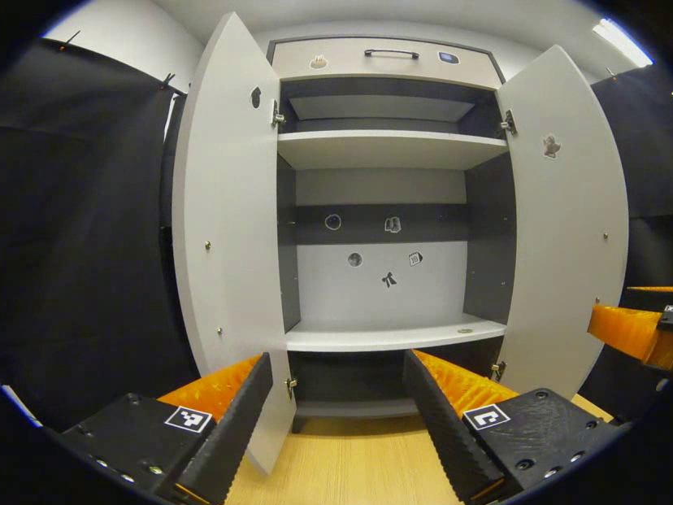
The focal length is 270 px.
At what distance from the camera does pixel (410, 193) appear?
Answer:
0.689 m
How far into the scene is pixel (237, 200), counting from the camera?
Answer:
0.311 m
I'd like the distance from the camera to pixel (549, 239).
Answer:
0.318 m
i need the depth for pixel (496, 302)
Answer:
0.517 m
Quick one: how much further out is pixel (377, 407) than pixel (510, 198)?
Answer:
0.112 m
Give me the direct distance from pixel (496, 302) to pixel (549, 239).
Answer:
0.255 m
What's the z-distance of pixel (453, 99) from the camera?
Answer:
0.459 m
